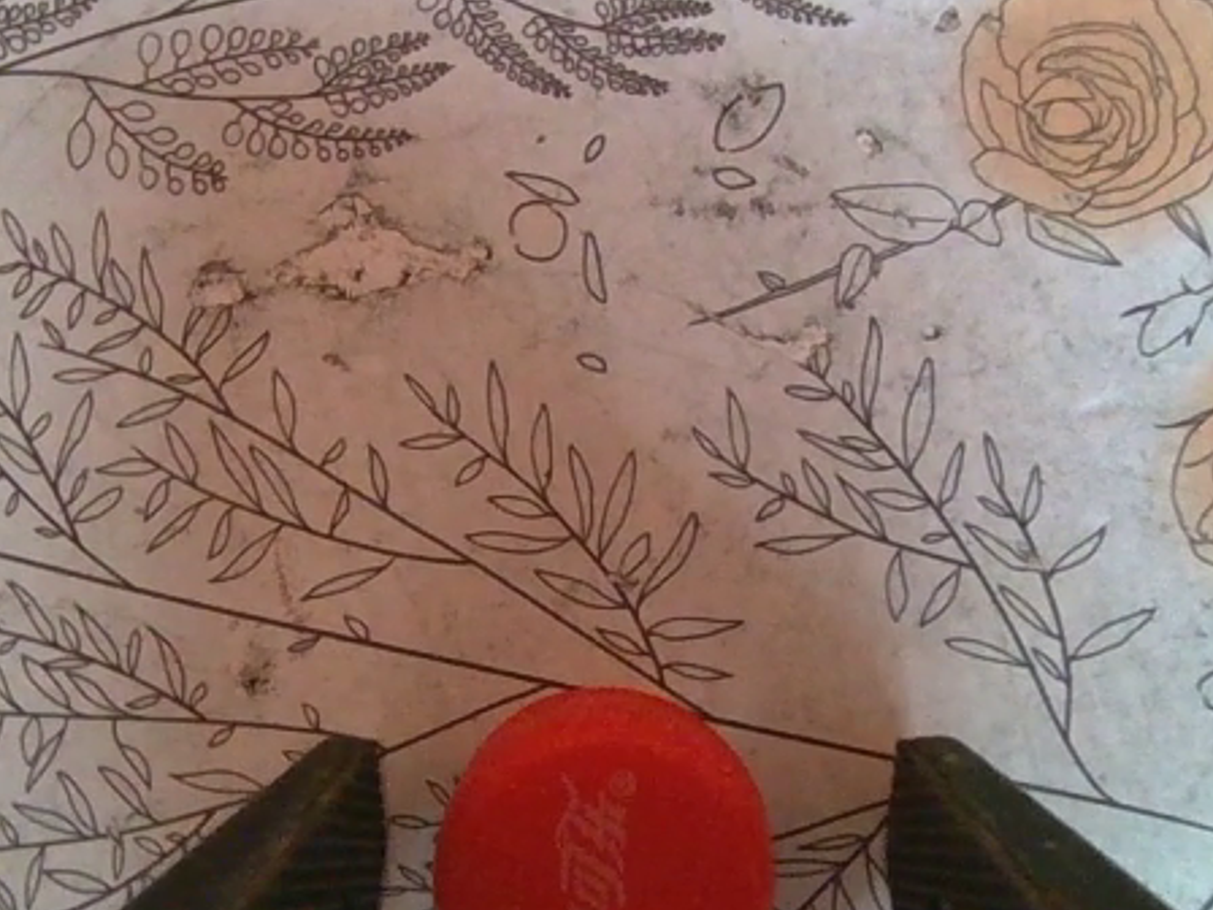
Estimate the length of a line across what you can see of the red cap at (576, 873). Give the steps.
Real size ≈ 2.9 cm
Edge pixels: (434, 873), (773, 873)
Apparent size = 773 - 434 = 339 px
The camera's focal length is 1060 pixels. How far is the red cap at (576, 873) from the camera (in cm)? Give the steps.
Depth = focal length * real size / apparent size = 1060 * 2.9 / 339 = 9.1 cm
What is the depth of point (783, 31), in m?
0.104
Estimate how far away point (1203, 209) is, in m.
0.102
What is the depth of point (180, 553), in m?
0.103
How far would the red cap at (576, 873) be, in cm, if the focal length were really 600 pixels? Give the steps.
Depth = focal length * real size / apparent size = 600 * 2.9 / 339 = 5.1 cm
